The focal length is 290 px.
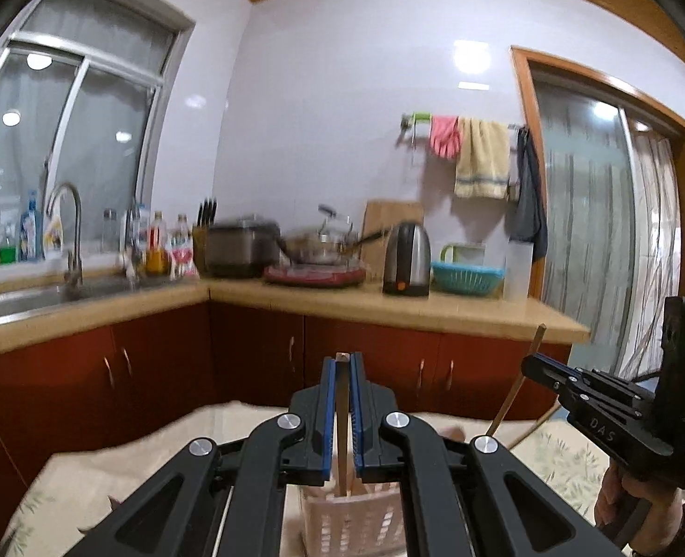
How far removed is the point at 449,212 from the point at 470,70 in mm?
789

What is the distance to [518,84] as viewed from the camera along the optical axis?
0.959 metres

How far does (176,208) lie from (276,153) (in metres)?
0.607

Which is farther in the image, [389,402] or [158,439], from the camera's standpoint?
[158,439]

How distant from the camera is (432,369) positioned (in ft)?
2.191

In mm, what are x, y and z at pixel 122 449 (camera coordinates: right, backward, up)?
(-404, -330, -304)

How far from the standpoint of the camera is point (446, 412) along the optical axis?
0.666 metres

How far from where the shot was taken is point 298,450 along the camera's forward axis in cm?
7.0

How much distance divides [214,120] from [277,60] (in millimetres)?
545

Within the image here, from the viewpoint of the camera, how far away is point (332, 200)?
1.315 meters

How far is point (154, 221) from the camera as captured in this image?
1.026m

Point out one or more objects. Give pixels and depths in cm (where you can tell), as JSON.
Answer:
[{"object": "pink slotted utensil basket", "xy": [354, 529], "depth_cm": 18.5}, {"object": "floral tabletop", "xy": [84, 473]}]

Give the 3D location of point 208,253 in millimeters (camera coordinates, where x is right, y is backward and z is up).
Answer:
(-513, -1009, 100)

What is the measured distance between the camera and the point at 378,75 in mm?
1182

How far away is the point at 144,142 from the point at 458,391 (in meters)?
1.752

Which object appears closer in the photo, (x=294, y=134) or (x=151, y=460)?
(x=151, y=460)

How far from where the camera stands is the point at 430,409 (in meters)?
0.677

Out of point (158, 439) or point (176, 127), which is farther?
point (176, 127)
